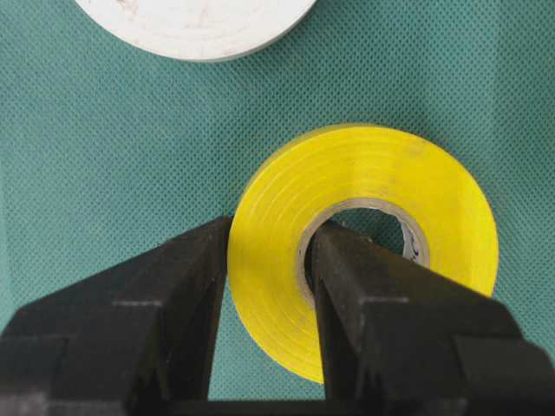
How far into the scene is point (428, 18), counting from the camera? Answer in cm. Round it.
15 cm
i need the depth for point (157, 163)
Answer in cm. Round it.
16 cm
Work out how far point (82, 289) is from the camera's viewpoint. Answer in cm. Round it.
10 cm
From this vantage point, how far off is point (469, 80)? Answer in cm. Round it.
15 cm
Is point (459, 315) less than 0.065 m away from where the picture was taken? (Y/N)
N
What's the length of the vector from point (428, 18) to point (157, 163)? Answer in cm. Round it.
8 cm
